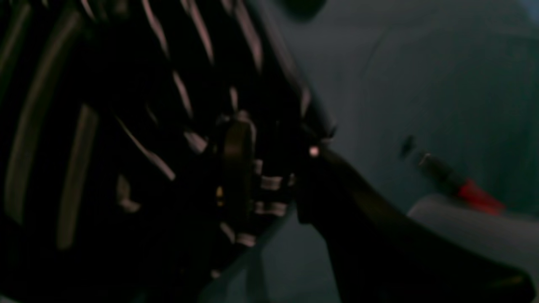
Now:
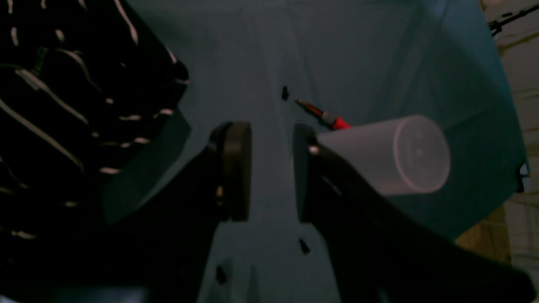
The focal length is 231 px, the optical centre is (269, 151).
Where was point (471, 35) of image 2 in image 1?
out of view
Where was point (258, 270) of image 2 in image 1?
out of view
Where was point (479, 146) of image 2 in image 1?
out of view
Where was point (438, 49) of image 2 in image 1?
out of view
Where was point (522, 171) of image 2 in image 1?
out of view
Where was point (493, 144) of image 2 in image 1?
out of view
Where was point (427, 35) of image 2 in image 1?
out of view
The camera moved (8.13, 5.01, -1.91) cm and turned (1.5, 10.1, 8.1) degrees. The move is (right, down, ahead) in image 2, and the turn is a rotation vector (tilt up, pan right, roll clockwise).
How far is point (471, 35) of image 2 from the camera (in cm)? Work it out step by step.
In image 1: out of view, so can't triangulate
Depth by eye ≈ 55.7 cm
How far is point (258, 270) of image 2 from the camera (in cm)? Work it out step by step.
In image 1: out of view, so can't triangulate
Depth by eye ≈ 24.4 cm
